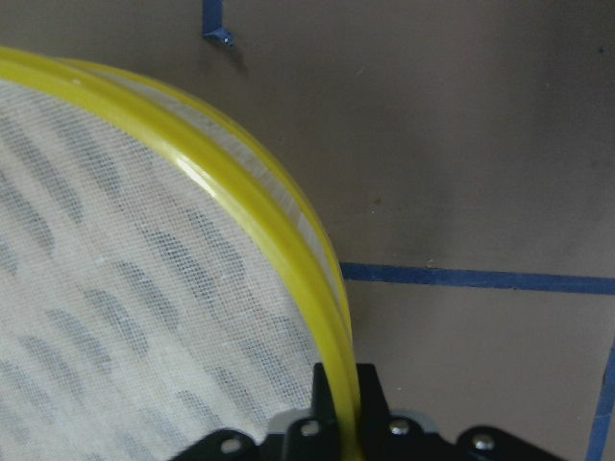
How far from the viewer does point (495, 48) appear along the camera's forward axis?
0.22 m

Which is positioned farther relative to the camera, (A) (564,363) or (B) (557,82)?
(A) (564,363)

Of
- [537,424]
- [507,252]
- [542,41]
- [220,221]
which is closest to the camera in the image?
[220,221]

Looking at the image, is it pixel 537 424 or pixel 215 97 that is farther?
pixel 537 424

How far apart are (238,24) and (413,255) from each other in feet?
0.50

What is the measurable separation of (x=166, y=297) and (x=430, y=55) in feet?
0.56

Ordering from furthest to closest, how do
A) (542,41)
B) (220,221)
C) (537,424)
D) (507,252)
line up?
(537,424) > (507,252) > (542,41) > (220,221)

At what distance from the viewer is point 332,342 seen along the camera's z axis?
0.12 meters

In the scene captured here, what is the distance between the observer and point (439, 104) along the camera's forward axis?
23.0cm

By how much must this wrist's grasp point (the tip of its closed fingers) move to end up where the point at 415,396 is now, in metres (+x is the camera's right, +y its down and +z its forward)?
(0.053, 0.042, 0.110)

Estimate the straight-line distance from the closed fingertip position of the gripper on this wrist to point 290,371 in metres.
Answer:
0.02

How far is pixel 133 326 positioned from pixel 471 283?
0.594 feet

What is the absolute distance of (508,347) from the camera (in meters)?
0.26

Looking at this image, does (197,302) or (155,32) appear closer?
(197,302)

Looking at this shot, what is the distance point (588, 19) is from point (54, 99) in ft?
0.79

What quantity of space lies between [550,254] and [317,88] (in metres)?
0.16

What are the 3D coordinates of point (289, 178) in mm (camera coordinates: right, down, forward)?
(-7, -19, 159)

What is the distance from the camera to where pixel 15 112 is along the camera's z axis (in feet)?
0.46

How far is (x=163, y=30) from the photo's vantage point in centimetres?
22.4

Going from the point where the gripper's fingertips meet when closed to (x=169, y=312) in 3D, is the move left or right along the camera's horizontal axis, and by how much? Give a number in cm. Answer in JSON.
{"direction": "left", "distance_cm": 6.1}

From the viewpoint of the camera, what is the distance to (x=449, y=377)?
0.27 m

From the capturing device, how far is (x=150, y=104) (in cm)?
11.3

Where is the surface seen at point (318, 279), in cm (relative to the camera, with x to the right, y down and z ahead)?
(0.3, 1.2, 11.8)

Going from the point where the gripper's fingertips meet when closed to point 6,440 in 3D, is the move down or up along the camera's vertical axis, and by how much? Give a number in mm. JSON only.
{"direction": "down", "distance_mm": 28}

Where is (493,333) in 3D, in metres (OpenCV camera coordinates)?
(0.108, 0.060, 0.261)

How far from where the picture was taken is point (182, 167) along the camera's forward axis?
0.371 ft

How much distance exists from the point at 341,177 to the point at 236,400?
0.416 ft
